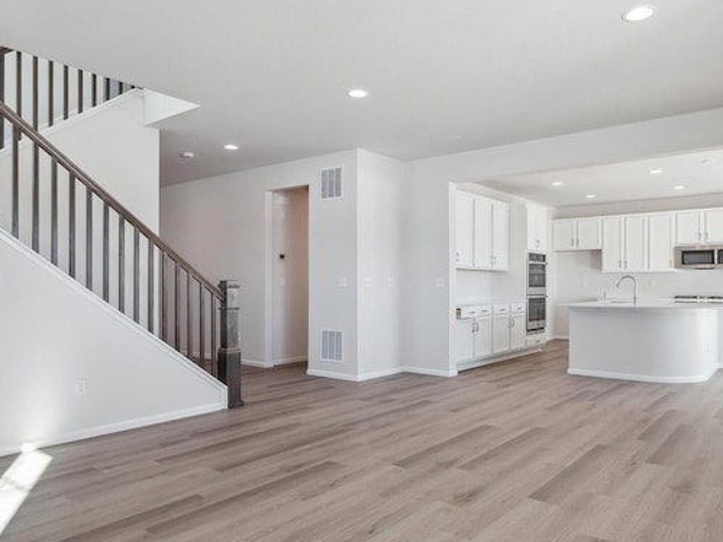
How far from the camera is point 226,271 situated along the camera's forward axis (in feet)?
25.6

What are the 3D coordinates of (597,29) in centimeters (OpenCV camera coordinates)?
(144, -146, 327)

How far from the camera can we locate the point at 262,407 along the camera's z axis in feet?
16.1

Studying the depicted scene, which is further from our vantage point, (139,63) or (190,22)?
(139,63)

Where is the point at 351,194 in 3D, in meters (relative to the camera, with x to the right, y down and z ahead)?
(-0.11, -0.87, 6.34)

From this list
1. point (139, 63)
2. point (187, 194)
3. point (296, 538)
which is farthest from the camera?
point (187, 194)

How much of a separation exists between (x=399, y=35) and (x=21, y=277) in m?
2.91

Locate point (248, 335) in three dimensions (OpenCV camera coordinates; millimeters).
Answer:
(-1546, 896, 7603)

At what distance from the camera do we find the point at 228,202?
309 inches

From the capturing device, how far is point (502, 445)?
3.65 metres

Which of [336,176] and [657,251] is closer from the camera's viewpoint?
[336,176]

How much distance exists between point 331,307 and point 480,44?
12.2 feet

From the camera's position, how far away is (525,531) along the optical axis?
235cm

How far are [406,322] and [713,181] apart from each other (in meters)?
5.04

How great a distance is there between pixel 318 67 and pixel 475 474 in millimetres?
2963

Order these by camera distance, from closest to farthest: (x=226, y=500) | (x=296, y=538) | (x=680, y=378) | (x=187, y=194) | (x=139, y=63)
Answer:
(x=296, y=538)
(x=226, y=500)
(x=139, y=63)
(x=680, y=378)
(x=187, y=194)

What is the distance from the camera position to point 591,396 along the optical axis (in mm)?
5222

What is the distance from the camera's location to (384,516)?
8.36 ft

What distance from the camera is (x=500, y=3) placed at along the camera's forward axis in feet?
9.97

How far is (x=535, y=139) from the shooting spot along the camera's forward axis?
575 centimetres

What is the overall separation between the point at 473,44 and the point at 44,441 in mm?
3896

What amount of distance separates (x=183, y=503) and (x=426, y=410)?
2.45 m
